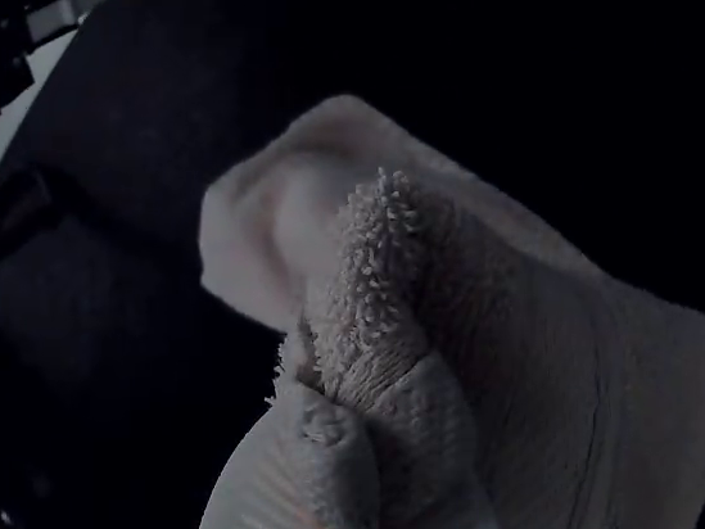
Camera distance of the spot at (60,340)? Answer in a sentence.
The spot at (60,340) sits about 43.2cm away.
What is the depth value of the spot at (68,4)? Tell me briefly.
24.2cm or so.
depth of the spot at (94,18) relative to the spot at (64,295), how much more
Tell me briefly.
7.9cm farther.
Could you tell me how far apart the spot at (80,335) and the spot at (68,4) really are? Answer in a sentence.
It comes to 24.0cm.
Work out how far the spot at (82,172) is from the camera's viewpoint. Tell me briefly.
About 46.3cm.
